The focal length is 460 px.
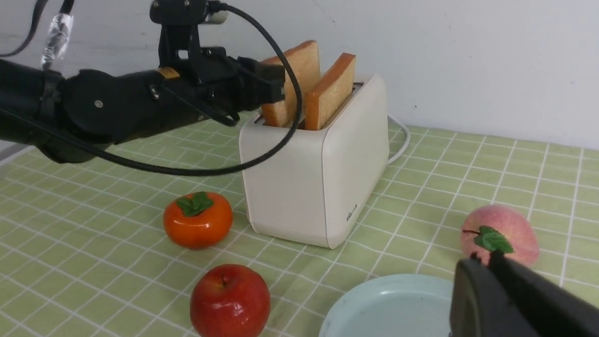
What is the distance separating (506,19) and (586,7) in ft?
0.34

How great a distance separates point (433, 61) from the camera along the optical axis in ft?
2.56

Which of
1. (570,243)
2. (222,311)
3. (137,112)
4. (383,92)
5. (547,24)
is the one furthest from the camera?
(547,24)

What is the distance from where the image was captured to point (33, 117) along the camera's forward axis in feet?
1.12

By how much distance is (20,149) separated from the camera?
0.98 m

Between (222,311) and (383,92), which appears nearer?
(222,311)

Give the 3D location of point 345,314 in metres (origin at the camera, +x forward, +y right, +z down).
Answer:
(0.480, 0.049, 0.154)

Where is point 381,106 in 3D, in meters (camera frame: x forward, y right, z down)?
(0.617, 0.109, -0.083)

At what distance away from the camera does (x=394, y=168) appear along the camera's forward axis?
0.73 m

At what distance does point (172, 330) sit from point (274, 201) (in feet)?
0.60

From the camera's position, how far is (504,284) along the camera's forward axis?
0.10 meters

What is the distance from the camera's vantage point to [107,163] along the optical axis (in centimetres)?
87.5

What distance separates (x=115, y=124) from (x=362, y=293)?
11.86 inches

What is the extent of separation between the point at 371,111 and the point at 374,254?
0.18 meters

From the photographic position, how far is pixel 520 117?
750 millimetres

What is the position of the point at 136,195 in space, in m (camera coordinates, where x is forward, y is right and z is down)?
(0.759, -0.267, 0.044)

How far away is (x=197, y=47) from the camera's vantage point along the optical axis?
1.428ft

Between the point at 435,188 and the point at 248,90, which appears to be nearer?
the point at 248,90

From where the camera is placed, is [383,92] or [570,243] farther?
[383,92]

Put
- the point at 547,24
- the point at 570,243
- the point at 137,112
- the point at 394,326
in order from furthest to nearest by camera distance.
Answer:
1. the point at 547,24
2. the point at 570,243
3. the point at 394,326
4. the point at 137,112

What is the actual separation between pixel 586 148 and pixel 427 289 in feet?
1.35

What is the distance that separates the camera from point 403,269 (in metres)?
0.54

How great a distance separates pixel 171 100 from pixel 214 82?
4.9 cm
